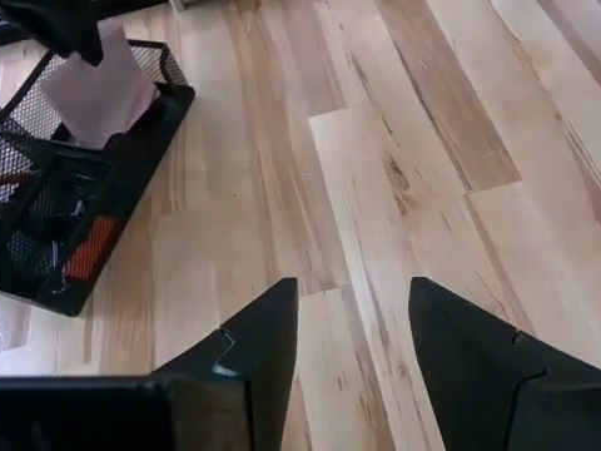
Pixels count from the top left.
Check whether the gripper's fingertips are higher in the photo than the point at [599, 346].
yes
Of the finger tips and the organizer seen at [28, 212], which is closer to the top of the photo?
the organizer seen at [28, 212]
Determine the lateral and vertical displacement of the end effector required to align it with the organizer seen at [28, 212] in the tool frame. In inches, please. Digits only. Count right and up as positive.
-8.8, -1.3
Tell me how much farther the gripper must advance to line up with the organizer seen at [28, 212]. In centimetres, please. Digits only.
17.8
